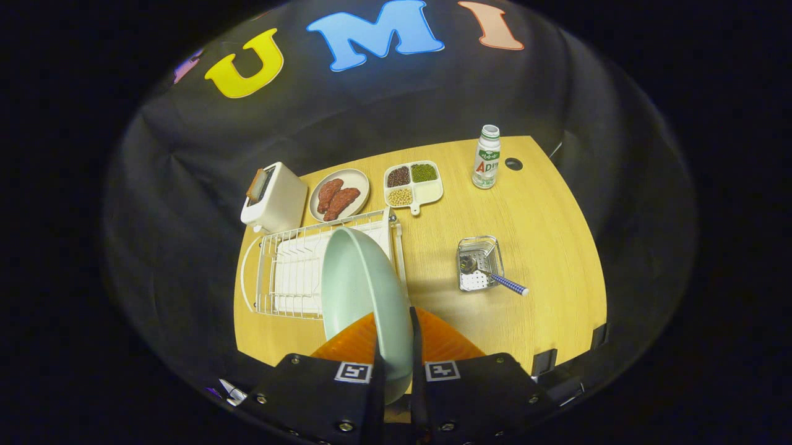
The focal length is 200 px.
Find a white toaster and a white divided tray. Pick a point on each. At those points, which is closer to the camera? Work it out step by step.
White toaster: pixel (276, 198), depth ≈ 47.8 cm
White divided tray: pixel (414, 184), depth ≈ 53.1 cm
Comparison: 47.8 < 53.1
Closer: white toaster
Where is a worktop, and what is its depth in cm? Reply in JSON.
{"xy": [544, 246], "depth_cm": 38.6}
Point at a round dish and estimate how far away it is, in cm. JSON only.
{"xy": [338, 195], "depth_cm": 57.5}
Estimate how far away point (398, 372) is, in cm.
7.9
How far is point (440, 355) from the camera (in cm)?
7.8
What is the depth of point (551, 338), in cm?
28.0
